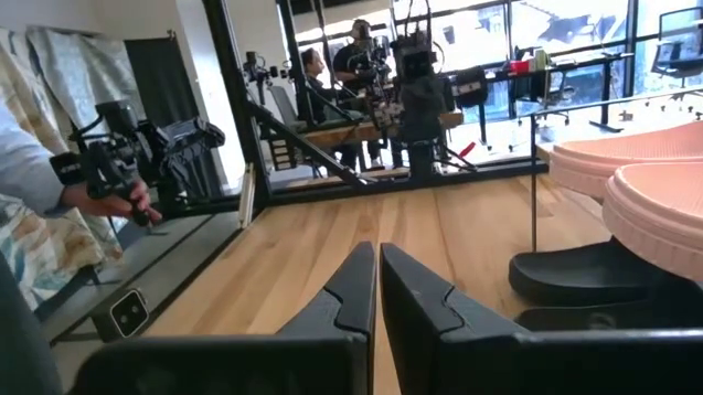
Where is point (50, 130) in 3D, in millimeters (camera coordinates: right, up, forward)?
(-2075, 460, 2448)

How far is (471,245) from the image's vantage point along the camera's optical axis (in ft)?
1.616

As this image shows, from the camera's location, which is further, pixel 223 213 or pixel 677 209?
pixel 223 213

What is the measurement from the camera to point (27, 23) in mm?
2645

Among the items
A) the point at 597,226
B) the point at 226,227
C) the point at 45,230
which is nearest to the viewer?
the point at 597,226

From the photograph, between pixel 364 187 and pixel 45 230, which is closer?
pixel 364 187

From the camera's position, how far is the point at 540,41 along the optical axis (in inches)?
143.49

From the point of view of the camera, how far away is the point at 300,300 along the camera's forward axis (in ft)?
1.438

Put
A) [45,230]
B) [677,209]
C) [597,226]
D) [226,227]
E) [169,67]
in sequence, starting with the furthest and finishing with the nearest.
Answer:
1. [169,67]
2. [45,230]
3. [226,227]
4. [597,226]
5. [677,209]

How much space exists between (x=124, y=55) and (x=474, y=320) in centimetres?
404.3

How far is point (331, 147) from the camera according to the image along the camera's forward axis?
1772 mm

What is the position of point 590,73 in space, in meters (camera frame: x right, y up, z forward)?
(2.477, 1.284, 3.686)

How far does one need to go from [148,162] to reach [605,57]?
434.3 centimetres

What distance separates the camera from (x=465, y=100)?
1.939 feet

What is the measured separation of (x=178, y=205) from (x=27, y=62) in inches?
104.24

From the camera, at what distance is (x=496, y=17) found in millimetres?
3606

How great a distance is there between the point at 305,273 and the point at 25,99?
2892 millimetres

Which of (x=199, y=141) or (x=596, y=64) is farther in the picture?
(x=596, y=64)

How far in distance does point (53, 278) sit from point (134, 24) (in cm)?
236.4

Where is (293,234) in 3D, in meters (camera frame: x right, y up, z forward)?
(-0.104, -0.065, 0.639)

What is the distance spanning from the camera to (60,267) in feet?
6.800

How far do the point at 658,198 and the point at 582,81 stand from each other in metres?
4.408

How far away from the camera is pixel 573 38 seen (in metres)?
3.602
